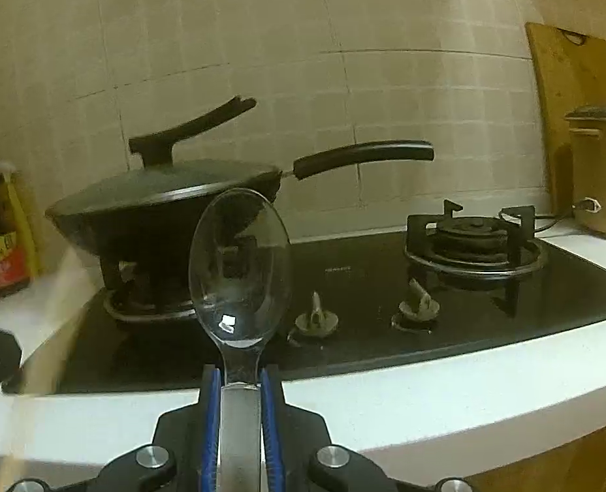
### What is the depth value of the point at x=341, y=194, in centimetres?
79.4 centimetres

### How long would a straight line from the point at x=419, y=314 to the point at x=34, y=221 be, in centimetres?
79.9 centimetres

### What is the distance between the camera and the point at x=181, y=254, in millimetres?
449 millimetres

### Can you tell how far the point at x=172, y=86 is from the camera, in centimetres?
71.3 centimetres

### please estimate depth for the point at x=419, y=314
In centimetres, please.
35.0 centimetres

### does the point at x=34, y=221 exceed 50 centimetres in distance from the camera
yep

